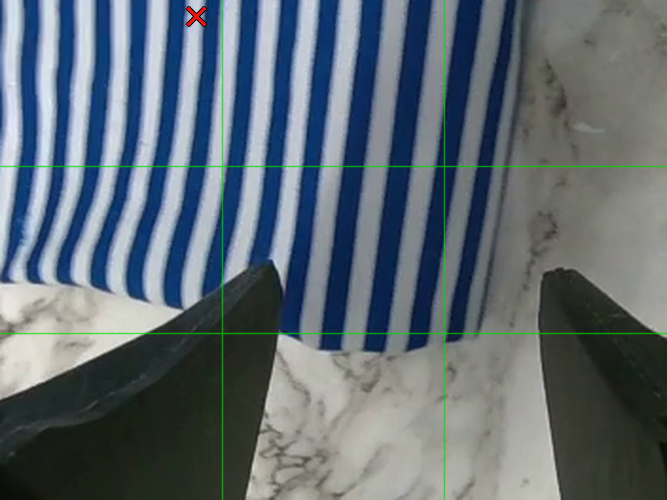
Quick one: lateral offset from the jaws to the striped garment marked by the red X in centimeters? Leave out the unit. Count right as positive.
-5
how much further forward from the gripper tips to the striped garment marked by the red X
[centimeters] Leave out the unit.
7
